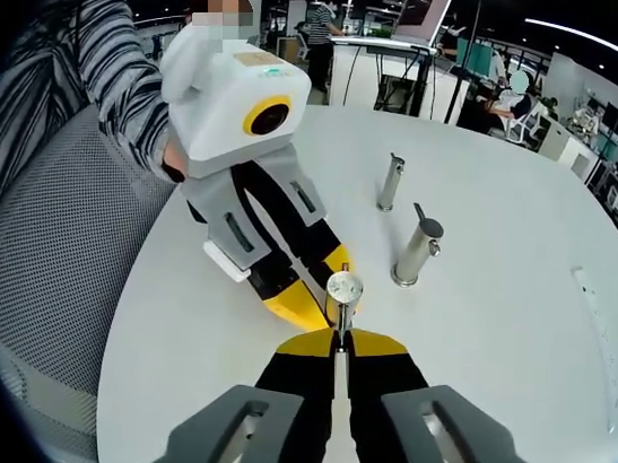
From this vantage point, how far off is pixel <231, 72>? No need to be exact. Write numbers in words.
Eight centimetres.
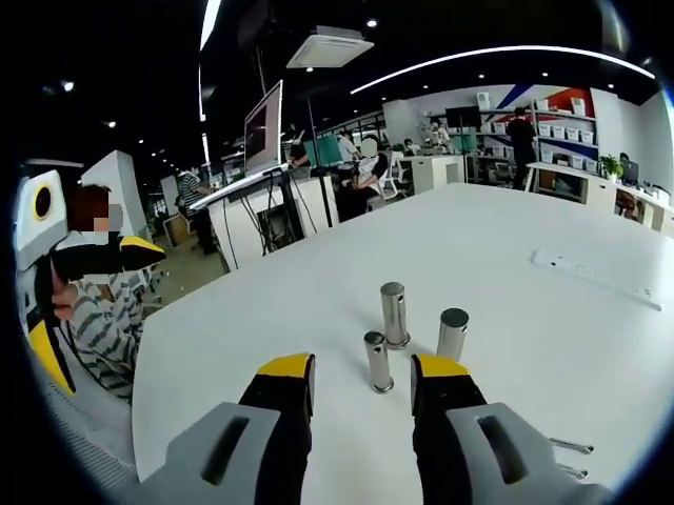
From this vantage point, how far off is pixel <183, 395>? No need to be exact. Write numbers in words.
Fifteen centimetres.
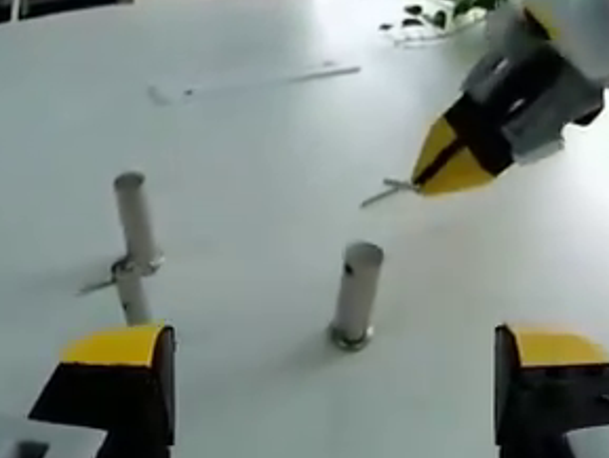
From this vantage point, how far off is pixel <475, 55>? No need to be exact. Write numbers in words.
Seventy-four centimetres.
